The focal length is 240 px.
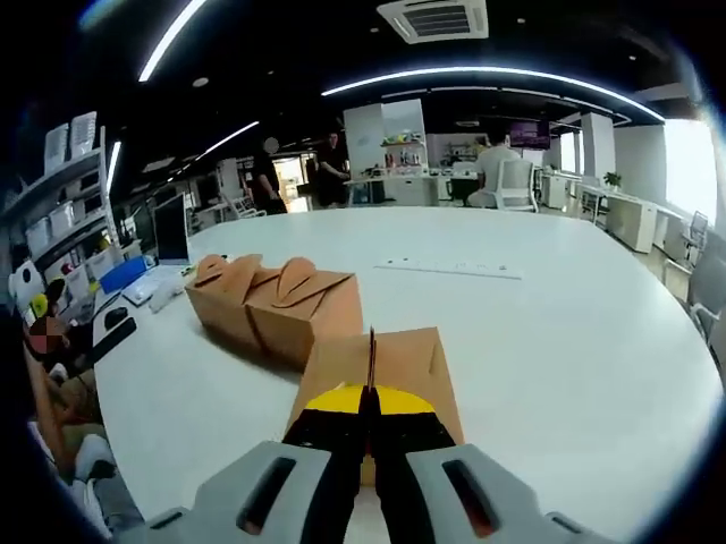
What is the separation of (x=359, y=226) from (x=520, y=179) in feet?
6.56

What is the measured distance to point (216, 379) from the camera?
9.56 inches

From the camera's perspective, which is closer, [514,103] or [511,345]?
[511,345]

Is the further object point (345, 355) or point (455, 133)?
point (455, 133)

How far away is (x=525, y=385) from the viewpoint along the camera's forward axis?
18.8 cm

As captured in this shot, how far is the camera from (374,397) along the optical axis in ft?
0.33

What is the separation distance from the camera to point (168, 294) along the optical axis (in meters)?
0.46

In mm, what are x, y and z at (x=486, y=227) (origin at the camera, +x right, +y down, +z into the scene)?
(351, -141, 643)

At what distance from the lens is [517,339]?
0.814ft

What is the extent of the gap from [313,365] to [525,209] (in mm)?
2489

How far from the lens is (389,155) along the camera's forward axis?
372.5 centimetres

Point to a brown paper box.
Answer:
[386,365]

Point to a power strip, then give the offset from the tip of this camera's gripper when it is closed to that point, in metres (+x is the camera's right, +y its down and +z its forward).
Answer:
(448, 269), offset (0.142, -0.065, 0.311)

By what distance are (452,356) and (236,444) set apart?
252 millimetres

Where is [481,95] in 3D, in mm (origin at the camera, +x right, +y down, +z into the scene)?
(2548, -4032, 3800)

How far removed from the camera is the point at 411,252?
535 mm

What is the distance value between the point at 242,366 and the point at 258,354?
29 millimetres

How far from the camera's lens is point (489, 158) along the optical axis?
75.11 inches

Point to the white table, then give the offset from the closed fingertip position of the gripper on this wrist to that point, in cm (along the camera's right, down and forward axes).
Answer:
(567, 340), offset (24.7, 3.1, 9.2)

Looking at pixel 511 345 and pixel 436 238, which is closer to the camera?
pixel 511 345
